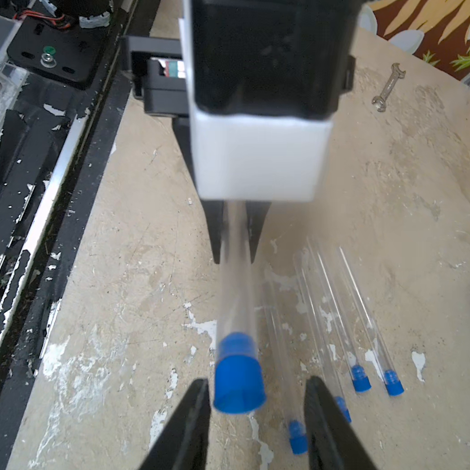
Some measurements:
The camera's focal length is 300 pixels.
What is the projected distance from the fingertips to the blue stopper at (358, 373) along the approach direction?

0.151 m

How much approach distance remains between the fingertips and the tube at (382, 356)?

0.179 m

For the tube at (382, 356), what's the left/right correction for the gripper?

right by 0.139 m

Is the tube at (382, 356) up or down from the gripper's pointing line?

down

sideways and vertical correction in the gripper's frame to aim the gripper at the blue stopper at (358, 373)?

right by 0.103 m, down by 0.177 m

